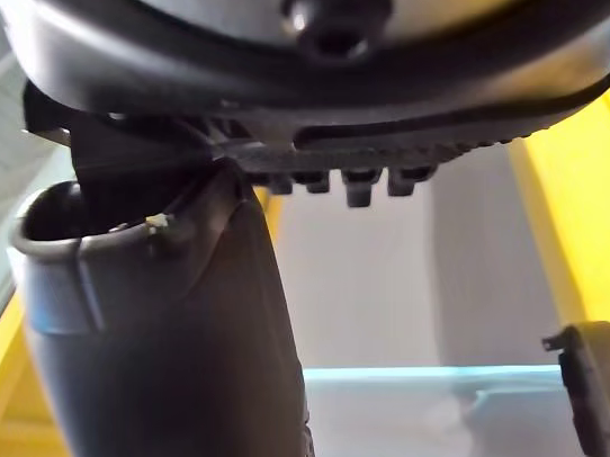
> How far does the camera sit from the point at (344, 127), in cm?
6.4 cm or so.
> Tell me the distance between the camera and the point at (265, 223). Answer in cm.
Somewhere near 7.5 cm.
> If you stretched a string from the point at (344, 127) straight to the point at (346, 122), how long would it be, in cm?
They're about 0.3 cm apart.
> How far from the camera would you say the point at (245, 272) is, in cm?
Depth: 6.5 cm.
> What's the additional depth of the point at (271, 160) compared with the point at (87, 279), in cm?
2.7 cm.
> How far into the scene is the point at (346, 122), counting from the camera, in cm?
I'd say 6.1 cm.
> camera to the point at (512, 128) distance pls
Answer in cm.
6.7 cm or so.
